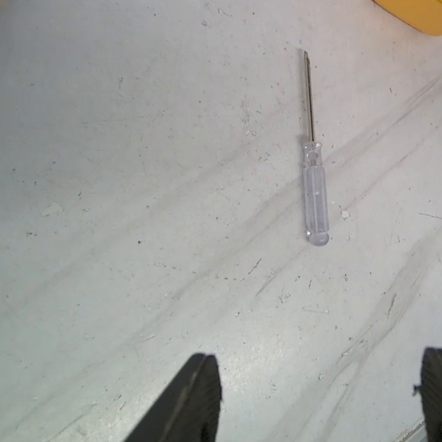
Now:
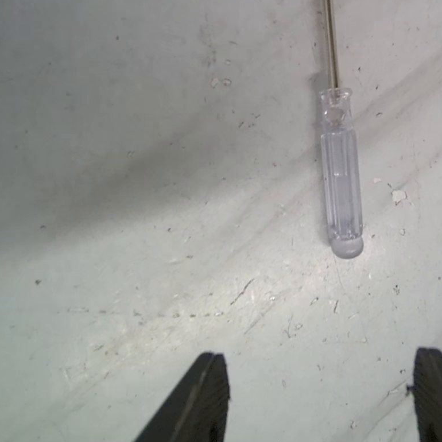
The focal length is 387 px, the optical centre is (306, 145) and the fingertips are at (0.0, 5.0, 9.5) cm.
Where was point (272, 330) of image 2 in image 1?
[272, 296]
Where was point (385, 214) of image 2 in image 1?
[338, 225]
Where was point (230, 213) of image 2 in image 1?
[251, 212]
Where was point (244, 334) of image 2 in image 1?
[255, 297]
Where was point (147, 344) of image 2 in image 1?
[197, 295]
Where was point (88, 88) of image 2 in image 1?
[181, 127]
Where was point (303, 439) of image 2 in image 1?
[288, 384]
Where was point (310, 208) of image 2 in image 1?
[296, 215]
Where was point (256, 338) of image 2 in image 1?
[262, 301]
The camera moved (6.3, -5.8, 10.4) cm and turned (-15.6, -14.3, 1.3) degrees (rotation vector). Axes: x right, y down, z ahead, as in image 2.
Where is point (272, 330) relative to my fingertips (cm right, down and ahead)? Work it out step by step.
Match in image 1: (272, 296)
Lens distortion: small
With the camera's turn undone = (272, 296) rotated by (15.6, 14.3, -1.3) degrees = (371, 184)
Parallax in y = 184 - 330 = -146 px
Pixels from centre = 184 - 145 = 39 px
Depth = (focal length * move down - pixels from centre * move ahead) / parallax = (387 * (-5.8) - 39 * 10.4) / (-146) = (-2244.6 - 405.6) / (-146) = -2650.2 / (-146) = 18.2 cm
Right of the camera ≈ -1.6 cm
Down from the camera ≈ 8.2 cm
Offset = (right, down, depth) - fingertips = (-1.6, 8.2, 18.2) - (0.0, 5.0, 9.5) = (-1.6, 3.2, 8.7) cm
Is that point where the fingertips would close? no
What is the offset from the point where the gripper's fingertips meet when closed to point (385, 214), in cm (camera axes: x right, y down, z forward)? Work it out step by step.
Match in image 1: (338, 225)
Lens distortion: small
With the camera's turn undone = (338, 225) rotated by (15.6, 14.3, -1.3) degrees = (439, 117)
Parallax in y = 117 - 214 = -97 px
Pixels from centre = 117 - 145 = -28 px
Depth = (focal length * move down - pixels from centre * move ahead) / parallax = (387 * (-5.8) - (-28) * 10.4) / (-97) = (-2244.6 - (-291.2)) / (-97) = -1953.4 / (-97) = 20.1 cm
Right of the camera ≈ 4.1 cm
Down from the camera ≈ 3.4 cm
Offset = (right, down, depth) - fingertips = (4.1, 3.4, 20.1) - (0.0, 5.0, 9.5) = (4.1, -1.6, 10.6) cm
Is that point where the fingertips would close? no
